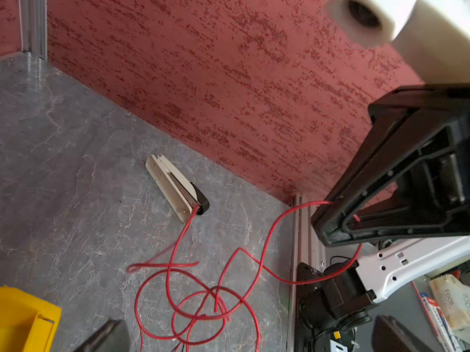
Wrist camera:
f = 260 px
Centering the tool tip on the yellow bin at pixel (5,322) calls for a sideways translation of 26.8 cm left.
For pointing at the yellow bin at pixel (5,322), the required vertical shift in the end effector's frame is down.
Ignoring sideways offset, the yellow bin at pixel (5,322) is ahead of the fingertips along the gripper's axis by 12.5 cm.
